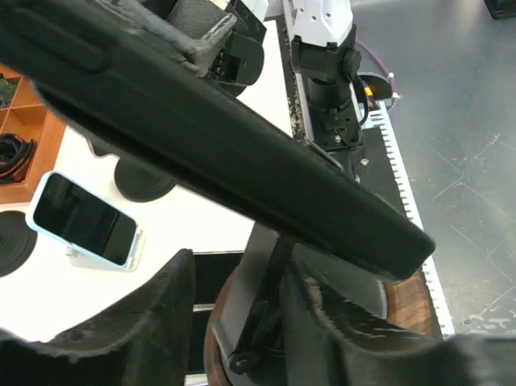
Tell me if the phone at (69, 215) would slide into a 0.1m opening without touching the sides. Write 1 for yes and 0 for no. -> 1
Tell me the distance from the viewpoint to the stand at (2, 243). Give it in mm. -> 617
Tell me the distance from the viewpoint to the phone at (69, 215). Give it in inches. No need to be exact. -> 19
